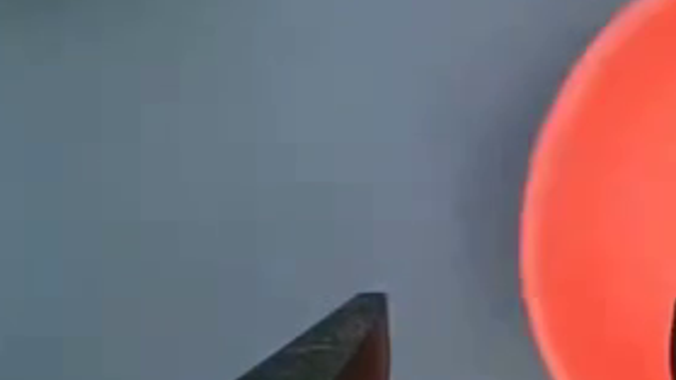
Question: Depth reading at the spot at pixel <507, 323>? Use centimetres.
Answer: It's roughly 25.4 centimetres from the lens.

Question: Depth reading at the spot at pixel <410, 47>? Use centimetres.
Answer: It's roughly 24.3 centimetres from the lens.

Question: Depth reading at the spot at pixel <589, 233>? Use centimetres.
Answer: It's roughly 23.4 centimetres from the lens.

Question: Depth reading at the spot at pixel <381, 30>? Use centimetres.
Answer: It's roughly 24.3 centimetres from the lens.

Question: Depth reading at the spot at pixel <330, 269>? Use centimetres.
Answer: It's roughly 25.3 centimetres from the lens.

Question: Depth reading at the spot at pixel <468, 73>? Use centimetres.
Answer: It's roughly 24.4 centimetres from the lens.

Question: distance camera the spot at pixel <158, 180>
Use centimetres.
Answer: Somewhere near 25.0 centimetres.

